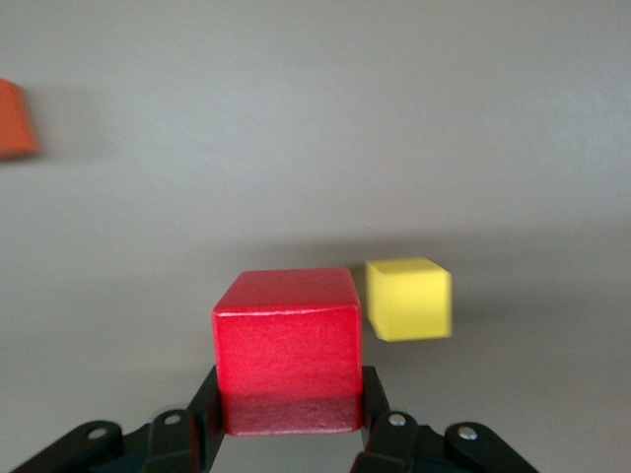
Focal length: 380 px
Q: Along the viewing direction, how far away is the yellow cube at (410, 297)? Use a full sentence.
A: The distance between the lens and the yellow cube at (410, 297) is 248mm.
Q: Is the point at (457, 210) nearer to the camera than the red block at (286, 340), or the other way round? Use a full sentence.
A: Comparing how far the red block at (286, 340) and the point at (457, 210) are from the camera, the nearer is the red block at (286, 340).
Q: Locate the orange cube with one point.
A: (16, 118)
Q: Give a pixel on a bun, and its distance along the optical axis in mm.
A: This photo doesn't show any bun.
